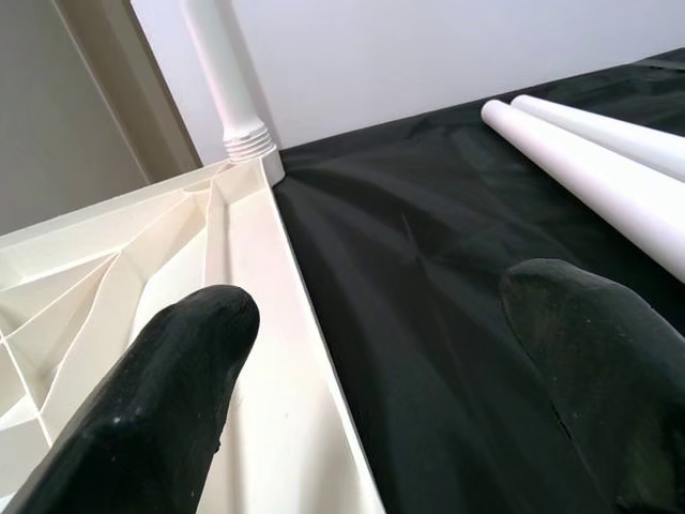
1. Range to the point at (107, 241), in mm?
388 mm from the camera.
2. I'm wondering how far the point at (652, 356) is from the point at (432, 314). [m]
Around 0.181 m, point to point.
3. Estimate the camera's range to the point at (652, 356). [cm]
6.0 cm or so.
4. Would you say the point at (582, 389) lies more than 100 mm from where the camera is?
No
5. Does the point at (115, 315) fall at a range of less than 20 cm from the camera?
No
